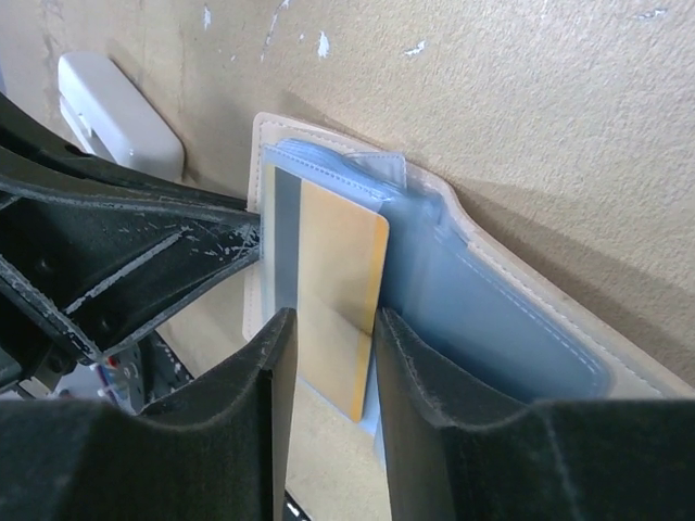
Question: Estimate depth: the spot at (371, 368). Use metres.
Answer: ~0.158 metres

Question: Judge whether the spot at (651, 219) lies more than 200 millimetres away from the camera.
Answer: no

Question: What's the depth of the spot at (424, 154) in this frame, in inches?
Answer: ~5.2 inches

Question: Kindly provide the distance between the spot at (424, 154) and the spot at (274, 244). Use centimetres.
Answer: ~6.5 centimetres

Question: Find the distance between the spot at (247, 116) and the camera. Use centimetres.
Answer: ~19.0 centimetres

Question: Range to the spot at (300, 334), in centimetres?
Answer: ~17.8 centimetres

